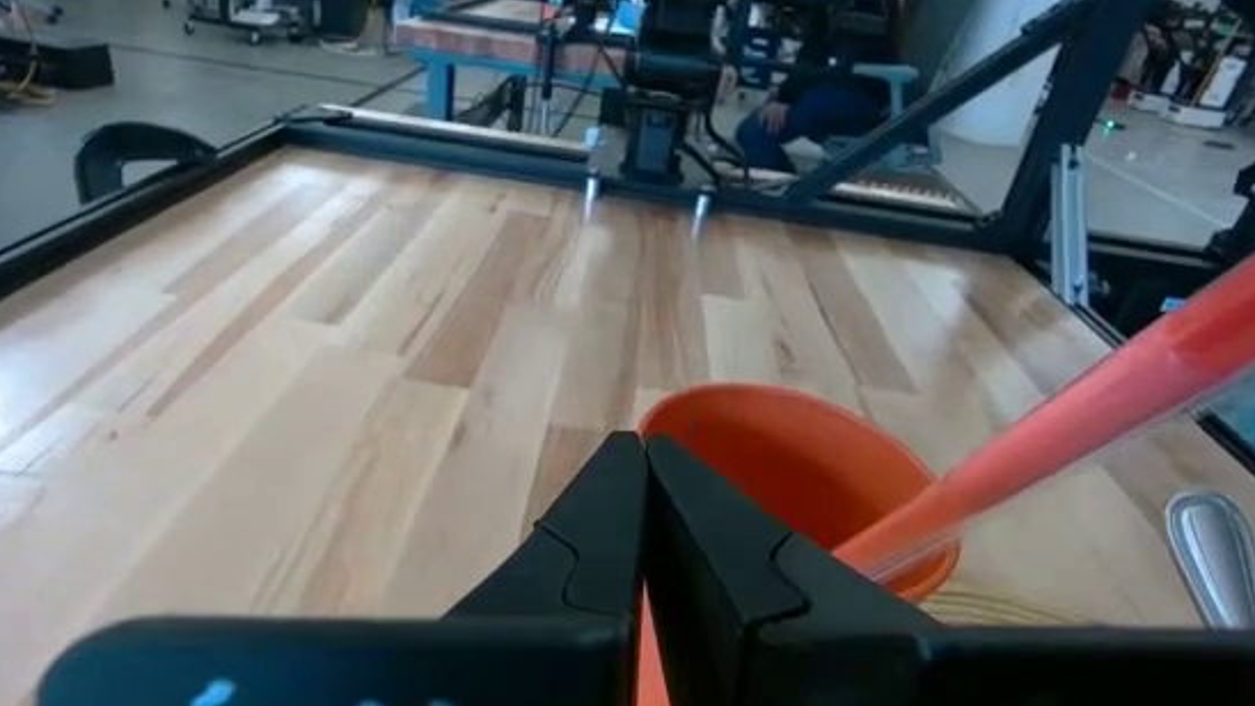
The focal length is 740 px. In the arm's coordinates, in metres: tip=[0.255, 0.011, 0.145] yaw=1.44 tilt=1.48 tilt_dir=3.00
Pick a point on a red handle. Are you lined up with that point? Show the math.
Red handle: pixel (1130, 388)
Where the gripper would land if it went straight down: below the image
Offset right in the image ≈ 0.042 m
Offset up in the image ≈ -0.025 m, after correcting for the viewing angle (in raw pixels, the point is above the landing spot)
Image right, in the arm's axes = (cos(yaw), sin(yaw)) = (cos(1.44), sin(1.44)) = (0.130, 0.991)
Image up, in the arm's axes = (-sin(yaw), cos(yaw)) = (-0.991, 0.130)
Move = offset right · image right + offset up · image up = 0.042 · (0.130, 0.991) + (-0.025) · (-0.991, 0.130) = (0.030, 0.038) m
Goal = tip + move = (0.255, 0.011) + (0.030, 0.038) = (0.285, 0.049) m
Distance to move = √(0.030² + 0.038²) = 0.048 m
Lined up (within 0.02 m)? 0.048 ≥ 0.02, so no
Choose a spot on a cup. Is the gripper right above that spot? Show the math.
Cup: pixel (786, 459)
Where the gripper would land if it went straight down: below the image
Offset right in the image ≈ 0.060 m
Offset up in the image ≈ 0.104 m
Image right, in the arm's axes = (cos(yaw), sin(yaw)) = (cos(1.44), sin(1.44)) = (0.130, 0.991)
Image up, in the arm's axes = (-sin(yaw), cos(yaw)) = (-0.991, 0.130)
Move = offset right · image right + offset up · image up = 0.060 · (0.130, 0.991) + 0.104 · (-0.991, 0.130) = (-0.095, 0.073) m
Goal = tip + move = (0.255, 0.011) + (-0.095, 0.073) = (0.160, 0.084) m
Distance to move = √((-0.095)² + 0.073²) = 0.120 m
Lined up (within 0.02 m)? 0.120 ≥ 0.02, so no
